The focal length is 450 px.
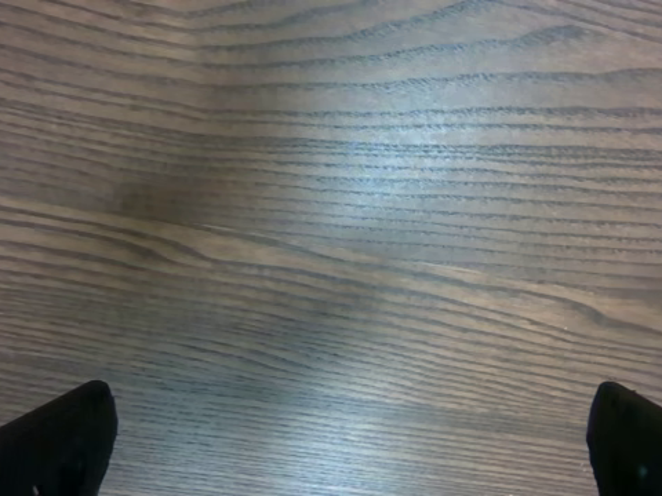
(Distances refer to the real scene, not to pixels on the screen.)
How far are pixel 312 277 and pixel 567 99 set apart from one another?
14.6cm

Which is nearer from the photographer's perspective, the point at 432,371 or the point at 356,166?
the point at 356,166

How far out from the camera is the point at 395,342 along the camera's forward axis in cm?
22.0

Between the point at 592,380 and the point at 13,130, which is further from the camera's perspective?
the point at 592,380

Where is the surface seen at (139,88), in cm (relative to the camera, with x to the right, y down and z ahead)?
(-8.1, -6.8, 19.2)

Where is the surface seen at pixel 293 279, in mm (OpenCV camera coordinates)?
(-18, 15, 211)

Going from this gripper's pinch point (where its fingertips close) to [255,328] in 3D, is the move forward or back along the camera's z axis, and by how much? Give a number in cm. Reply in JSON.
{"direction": "forward", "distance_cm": 11.9}

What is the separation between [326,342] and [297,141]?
0.096 meters

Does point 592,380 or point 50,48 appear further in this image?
point 592,380

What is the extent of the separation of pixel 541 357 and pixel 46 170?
0.250 m

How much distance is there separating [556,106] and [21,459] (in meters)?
0.227

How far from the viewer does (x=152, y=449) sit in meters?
0.221

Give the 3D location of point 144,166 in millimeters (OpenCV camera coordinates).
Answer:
(-81, -36, 197)

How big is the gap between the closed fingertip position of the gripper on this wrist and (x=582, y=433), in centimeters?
4.8

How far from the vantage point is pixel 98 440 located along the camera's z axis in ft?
0.285

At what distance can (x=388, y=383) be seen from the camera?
0.224m

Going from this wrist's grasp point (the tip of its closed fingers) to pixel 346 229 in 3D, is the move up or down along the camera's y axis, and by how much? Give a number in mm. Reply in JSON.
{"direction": "up", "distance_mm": 43}

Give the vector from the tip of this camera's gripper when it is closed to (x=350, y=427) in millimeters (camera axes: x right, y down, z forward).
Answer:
(8, 57, 131)

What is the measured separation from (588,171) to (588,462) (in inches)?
6.63

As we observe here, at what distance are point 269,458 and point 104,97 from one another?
0.185 m

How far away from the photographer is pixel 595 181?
0.213 meters

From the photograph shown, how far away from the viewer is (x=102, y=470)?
9.0cm

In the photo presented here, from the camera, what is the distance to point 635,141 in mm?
211

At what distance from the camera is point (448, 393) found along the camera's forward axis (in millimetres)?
227

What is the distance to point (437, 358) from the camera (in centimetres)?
22.3
